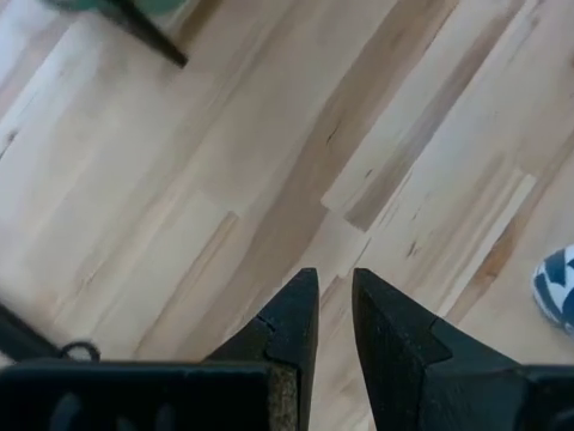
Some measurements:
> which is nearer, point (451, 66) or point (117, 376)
point (117, 376)
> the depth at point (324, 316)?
30.3 cm
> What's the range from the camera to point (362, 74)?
31.5 cm
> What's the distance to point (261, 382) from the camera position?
3.5 cm
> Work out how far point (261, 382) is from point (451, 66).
33.5 cm
